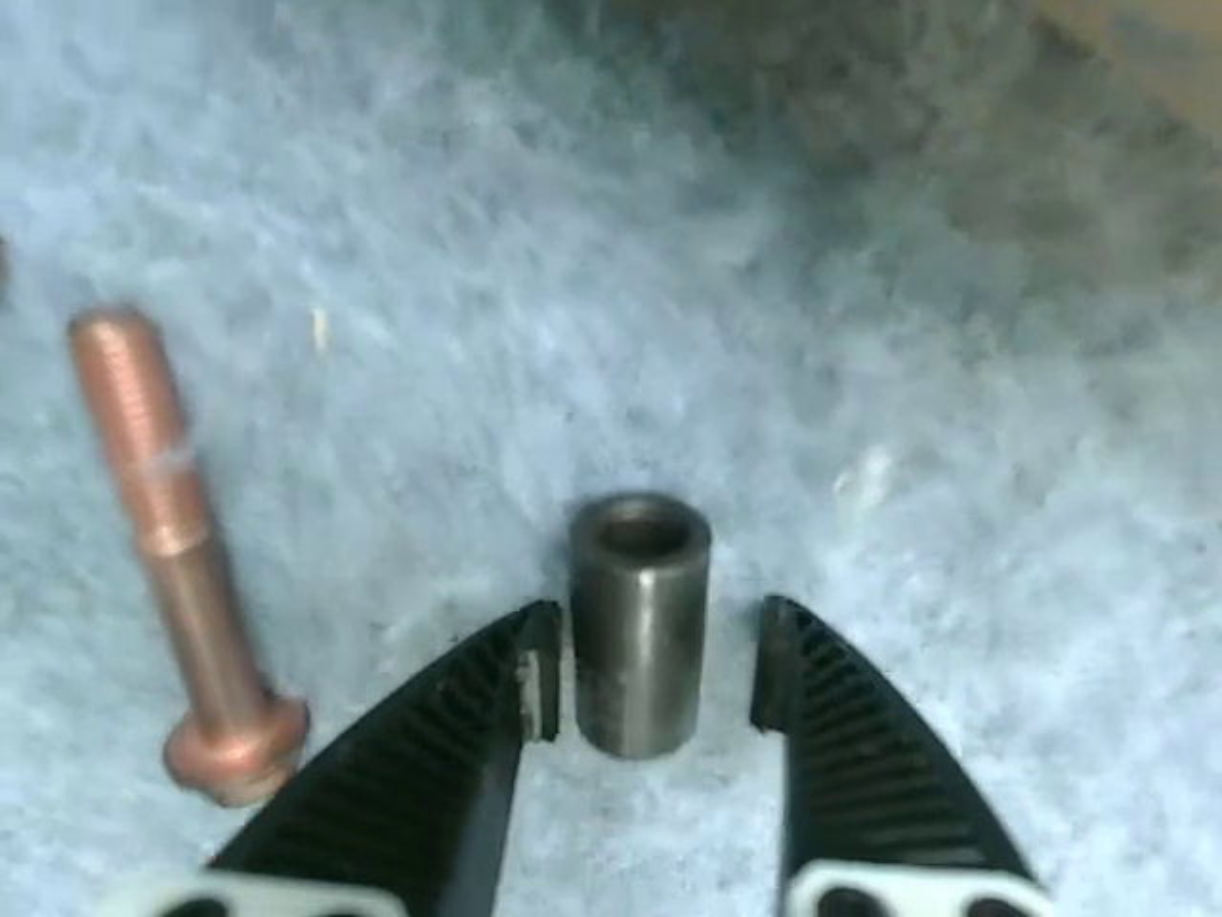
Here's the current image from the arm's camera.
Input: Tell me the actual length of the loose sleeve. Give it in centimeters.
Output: 3.7
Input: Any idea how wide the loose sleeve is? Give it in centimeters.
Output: 1.7
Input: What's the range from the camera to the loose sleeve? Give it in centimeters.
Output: 10.5
